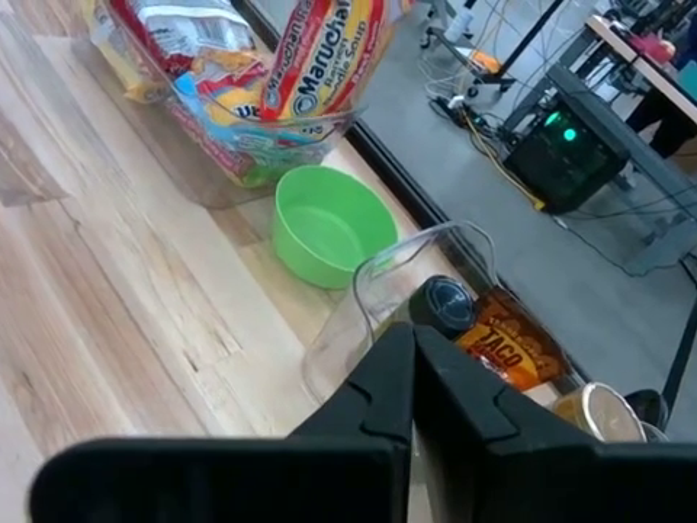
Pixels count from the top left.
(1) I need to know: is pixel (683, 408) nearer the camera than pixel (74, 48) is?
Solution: Nope.
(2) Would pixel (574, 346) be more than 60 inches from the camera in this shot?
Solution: Yep.
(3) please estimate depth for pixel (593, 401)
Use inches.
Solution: 12.5 inches.
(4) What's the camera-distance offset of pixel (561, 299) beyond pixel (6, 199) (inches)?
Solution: 78.2 inches.
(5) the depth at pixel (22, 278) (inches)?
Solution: 12.0 inches.
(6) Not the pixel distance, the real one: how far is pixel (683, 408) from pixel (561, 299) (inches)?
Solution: 31.9 inches.
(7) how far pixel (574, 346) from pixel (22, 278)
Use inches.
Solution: 88.4 inches.
